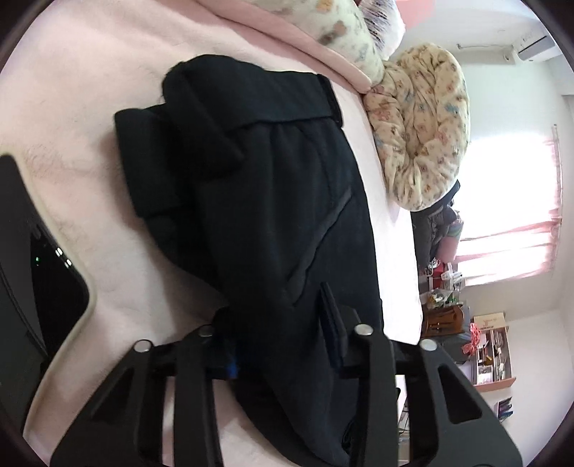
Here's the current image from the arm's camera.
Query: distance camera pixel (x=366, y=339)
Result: Its depth is about 6.8 cm.
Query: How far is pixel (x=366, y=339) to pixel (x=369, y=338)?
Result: That's roughly 0.1 cm.
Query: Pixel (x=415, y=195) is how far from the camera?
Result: Looks like 52.0 cm.
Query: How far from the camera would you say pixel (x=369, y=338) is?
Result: Its depth is about 6.8 cm.
